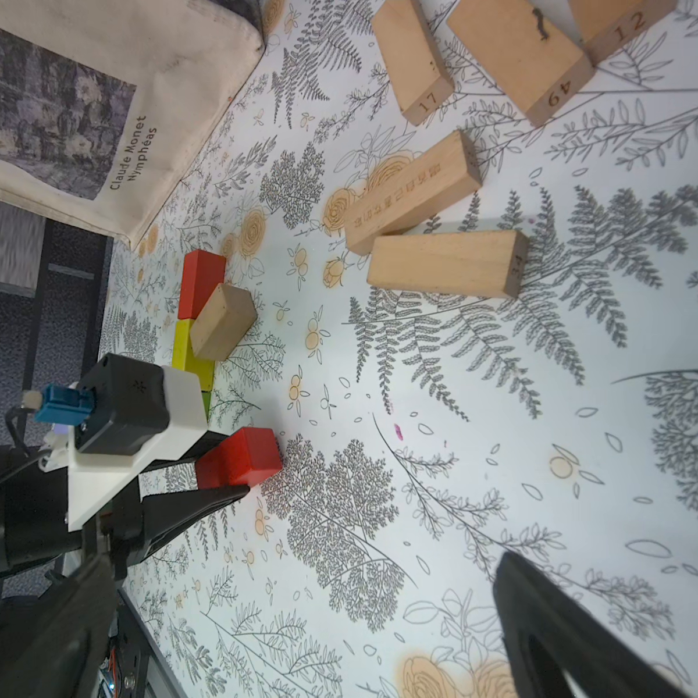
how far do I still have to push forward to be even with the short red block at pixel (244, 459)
13.9 centimetres.
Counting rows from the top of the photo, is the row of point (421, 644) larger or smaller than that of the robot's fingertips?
Larger.
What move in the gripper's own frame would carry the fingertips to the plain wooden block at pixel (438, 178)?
6.6 centimetres right, then 7.3 centimetres up, then 14.2 centimetres forward.
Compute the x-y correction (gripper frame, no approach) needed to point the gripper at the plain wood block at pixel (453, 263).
6.9 centimetres right, then 4.2 centimetres up.
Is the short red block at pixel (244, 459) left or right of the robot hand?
Left.
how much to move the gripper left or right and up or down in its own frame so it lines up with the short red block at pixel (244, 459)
3.7 centimetres left, then 8.8 centimetres down.
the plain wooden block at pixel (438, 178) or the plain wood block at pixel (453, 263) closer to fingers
The plain wood block.
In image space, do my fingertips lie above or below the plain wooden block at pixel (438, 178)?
Below.
